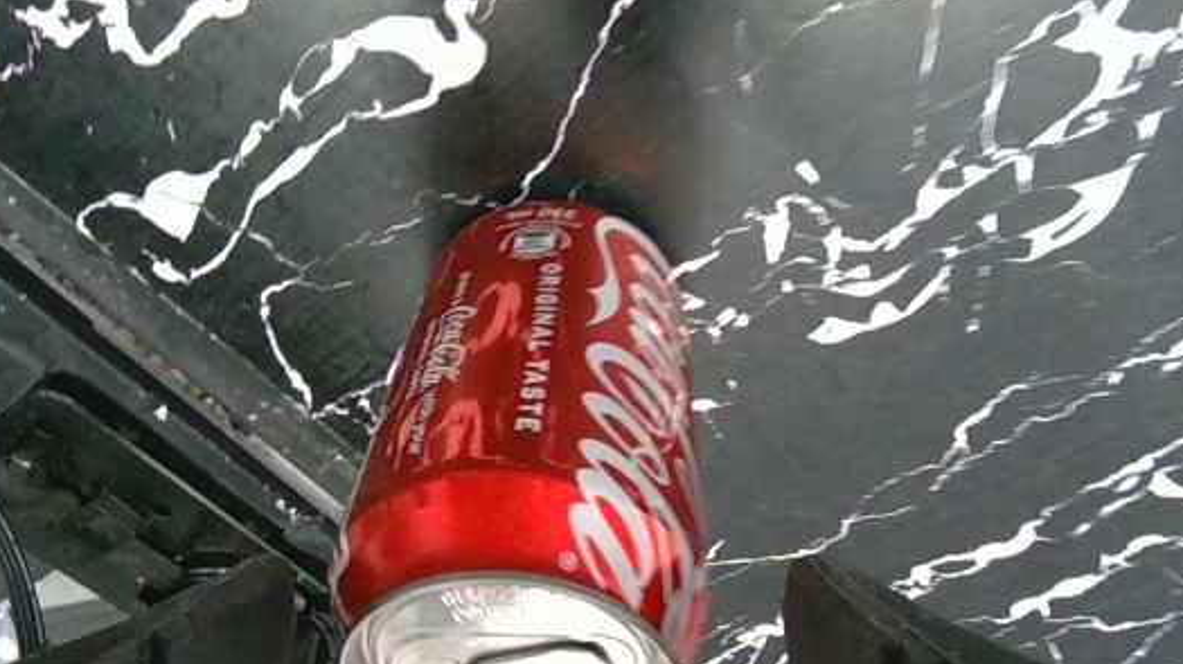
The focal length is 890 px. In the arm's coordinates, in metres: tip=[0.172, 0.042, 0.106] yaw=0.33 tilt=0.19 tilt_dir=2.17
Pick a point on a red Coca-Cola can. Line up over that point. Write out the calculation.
Red Coca-Cola can: at (519, 577)
Going straight down, the gripper lands at: (539, 567)
Error right in the picture ≈ -0.001 m
Error up in the picture ≈ 0.015 m
Picture right, in the arm's axes = (cos(yaw), sin(yaw)) = (cos(0.33), sin(0.33)) = (0.946, 0.324)
Picture up, in the arm's axes = (-sin(yaw), cos(yaw)) = (-0.324, 0.946)
Move = error right × picture right + error up × picture up = -0.001 × (0.946, 0.324) + 0.015 × (-0.324, 0.946) = (-0.006, 0.014) m
Target = tip + move = (0.172, 0.042) + (-0.006, 0.014) = (0.166, 0.056) m
Distance to move = √((-0.006)² + 0.014²) = 0.015 m
Lined up already (within 0.02 m)? 0.015 < 0.02, so yes
